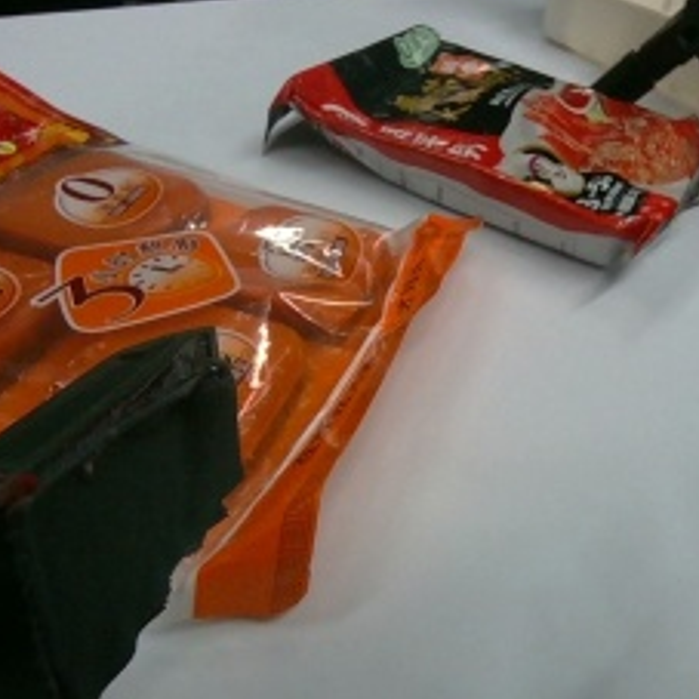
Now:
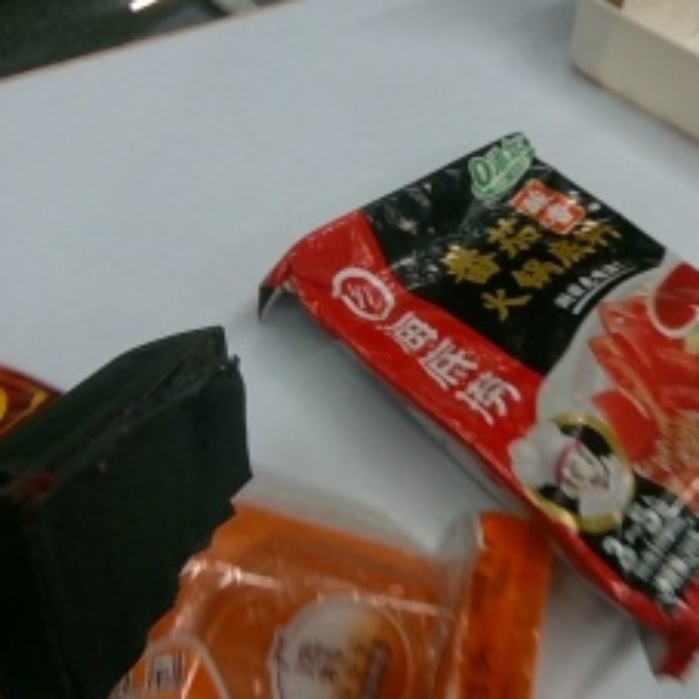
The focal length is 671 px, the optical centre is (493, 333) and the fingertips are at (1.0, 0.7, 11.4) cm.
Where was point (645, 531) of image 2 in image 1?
[600, 191]
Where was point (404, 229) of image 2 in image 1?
[361, 81]
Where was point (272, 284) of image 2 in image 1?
[280, 103]
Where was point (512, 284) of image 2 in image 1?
[453, 103]
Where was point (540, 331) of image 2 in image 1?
[485, 118]
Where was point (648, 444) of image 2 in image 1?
[584, 158]
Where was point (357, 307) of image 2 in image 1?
[345, 121]
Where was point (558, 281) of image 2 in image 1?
[487, 95]
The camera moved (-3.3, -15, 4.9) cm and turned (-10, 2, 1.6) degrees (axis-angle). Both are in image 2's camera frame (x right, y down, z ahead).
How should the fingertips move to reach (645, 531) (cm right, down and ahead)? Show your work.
Match in image 1: (600, 191)
Lens distortion: small
Without the rotation = (600, 191) rotated by (10, -2, -1.6) degrees = (575, 61)
Parallax in y = 61 − 531 = -470 px
Pixels from centre = 61 − 333 = -272 px
Depth = (focal length × move down − pixels from centre × move ahead) / parallax = (671 × (-15) − (-272) × 4.9) / (-470) = (-10065 − (-1332.8)) / (-470) = -8732.2 / (-470) = 18.6 cm
Right of the camera = (x − centre x) × depth / focal length = (645 − 493) × 18.6 / 671 = 4.2 cm
Down from the camera = (y − centre y) × depth / focal length = (531 − 333) × 18.6 / 671 = 5.5 cm
From the fingertips = (right, down, depth) − fingertips = (4.2, 5.5, 18.6) − (1.0, 0.7, 11.4) = (3.2, 4.8, 7.2) cm
Between the fingers? no
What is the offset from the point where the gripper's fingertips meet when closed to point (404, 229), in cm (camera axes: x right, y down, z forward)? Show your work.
Match in image 1: (361, 81)
Lens distortion: small
Without the rotation = (361, 81) rotated by (10, -2, -1.6) degrees = (314, -62)
Parallax in y = -62 − 229 = -291 px
Pixels from centre = -62 − 333 = -395 px
Depth = (focal length × move down − pixels from centre × move ahead) / parallax = (671 × (-15) − (-395) × 4.9) / (-291) = (-10065 − (-1935.5)) / (-291) = -8129.5 / (-291) = 27.9 cm
Right of the camera = (x − centre x) × depth / focal length = (404 − 493) × 27.9 / 671 = -3.7 cm
Down from the camera = (y − centre y) × depth / focal length = (229 − 333) × 27.9 / 671 = -4.3 cm
From the fingertips = (right, down, depth) − fingertips = (-3.7, -4.3, 27.9) − (1.0, 0.7, 11.4) = (-4.7, -5.0, 16.5) cm
Between the fingers? no
